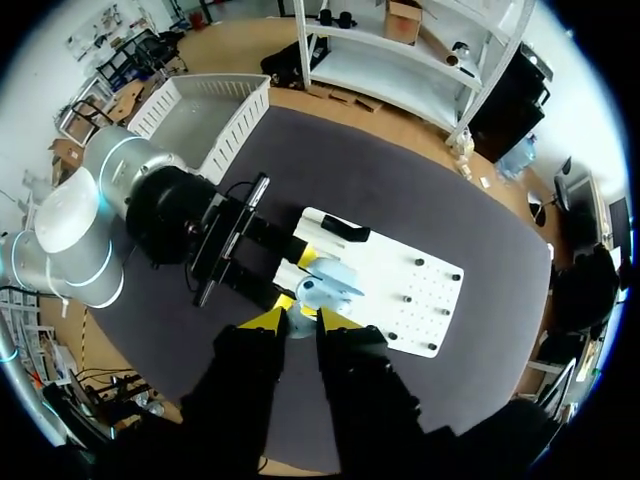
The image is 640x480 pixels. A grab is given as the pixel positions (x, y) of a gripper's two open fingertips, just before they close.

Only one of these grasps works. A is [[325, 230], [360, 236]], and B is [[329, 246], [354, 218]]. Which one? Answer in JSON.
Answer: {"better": "B", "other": "too_narrow"}

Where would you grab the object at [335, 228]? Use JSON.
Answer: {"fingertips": [[316, 218], [372, 241]]}

